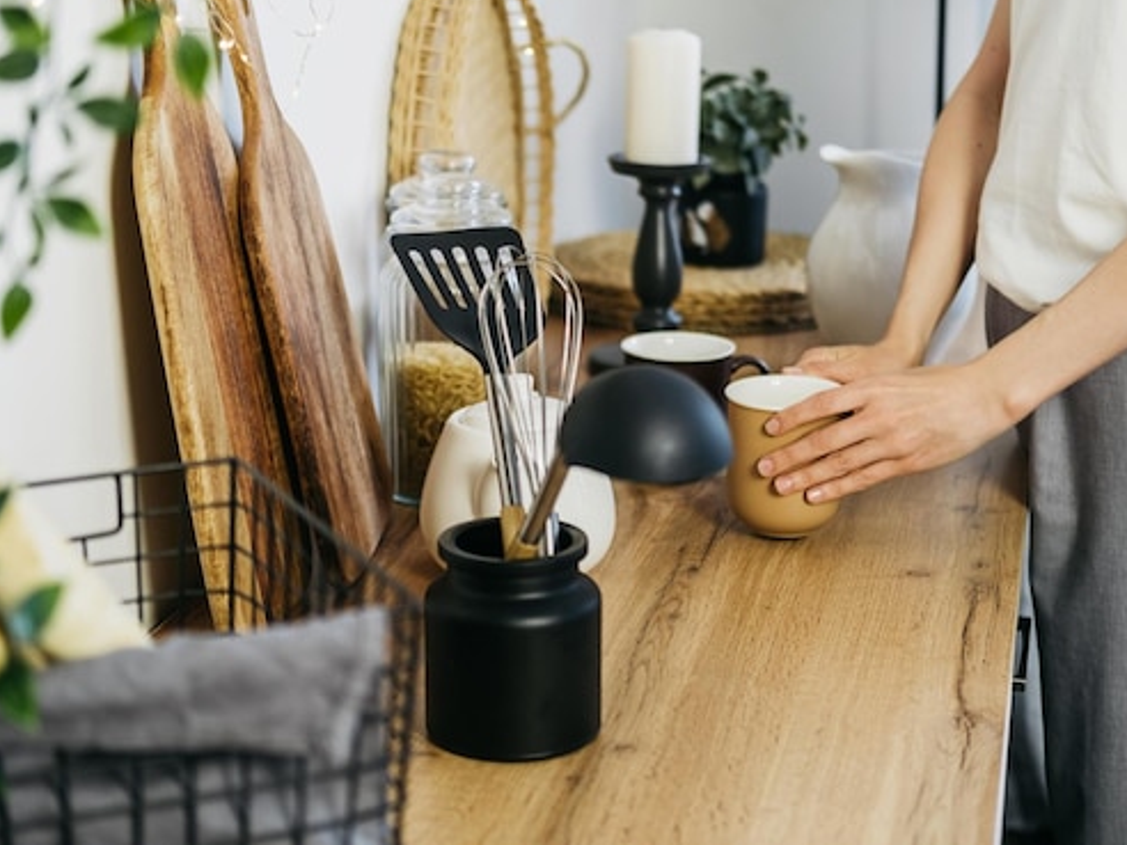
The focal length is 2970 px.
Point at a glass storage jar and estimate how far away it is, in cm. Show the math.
Pixel: (408, 324)
Endpoints: (404, 502), (445, 154)
Apparent size = sqrt((445 - 404)^2 + (502 - 154)^2) = 350 px
Real size: about 26.1 cm
Distance = focal length * real size / apparent size = 2970 * 26.1 / 350 = 221.5 cm
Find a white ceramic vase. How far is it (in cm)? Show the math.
Pixel: (871, 250)
Endpoints: (860, 149), (878, 337)
Apparent size = sqrt((878 - 860)^2 + (337 - 149)^2) = 189 px
Real size: about 16.6 cm
Distance = focal length * real size / apparent size = 2970 * 16.6 / 189 = 260.9 cm
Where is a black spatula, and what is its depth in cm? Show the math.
Pixel: (459, 321)
Endpoints: (454, 230), (532, 550)
Apparent size = sqrt((532 - 454)^2 + (550 - 230)^2) = 329 px
Real size: about 23.3 cm
Distance = focal length * real size / apparent size = 2970 * 23.3 / 329 = 210.3 cm
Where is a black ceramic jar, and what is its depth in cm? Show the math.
Pixel: (511, 649)
Endpoints: (495, 518), (521, 759)
Apparent size = sqrt((521 - 495)^2 + (759 - 518)^2) = 242 px
Real size: about 14.4 cm
Distance = focal length * real size / apparent size = 2970 * 14.4 / 242 = 176.7 cm
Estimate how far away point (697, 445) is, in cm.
160.4
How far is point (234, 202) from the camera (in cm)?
198.3
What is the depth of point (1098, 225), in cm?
221.7
